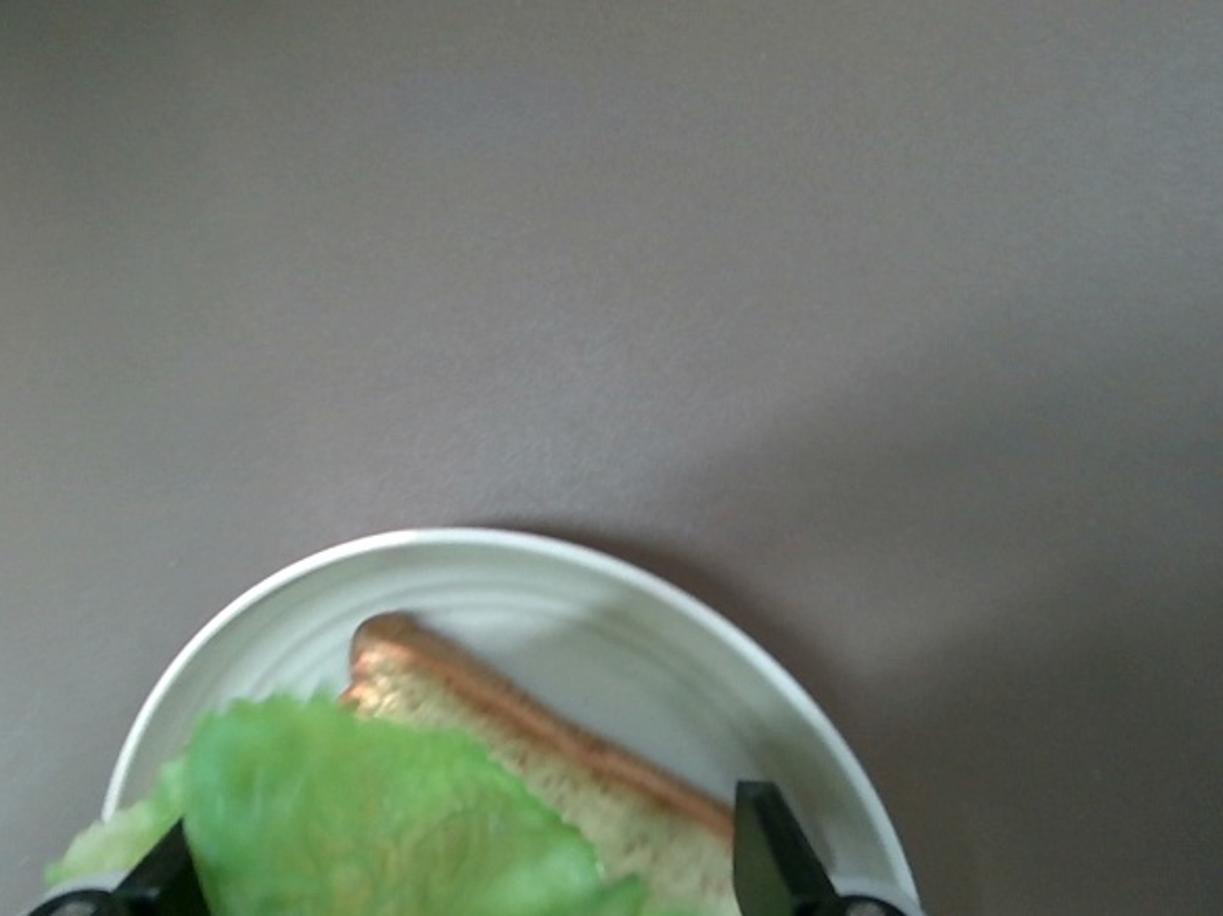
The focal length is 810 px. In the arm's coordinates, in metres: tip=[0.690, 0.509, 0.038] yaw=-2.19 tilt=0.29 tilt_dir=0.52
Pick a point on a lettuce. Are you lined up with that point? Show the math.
Lettuce: pixel (377, 848)
Spot straight below the gripper: (506, 800)
Gap right in the picture ≈ -0.010 m
Gap up in the picture ≈ 0.004 m
Picture right, in the arm's axes = (cos(yaw), sin(yaw)) = (cos(-2.19), sin(-2.19)) = (-0.580, -0.814)
Picture up, in the arm's axes = (-sin(yaw), cos(yaw)) = (0.814, -0.580)
Move = gap right × picture right + gap up × picture up = -0.010 × (-0.580, -0.814) + 0.004 × (0.814, -0.580) = (0.009, 0.006) m
Target = tip + move = (0.690, 0.509) + (0.009, 0.006) = (0.699, 0.515) m
Distance to move = √(0.009² + 0.006²) = 0.011 m
Lined up (within 0.02 m)? 0.011 < 0.02, so yes
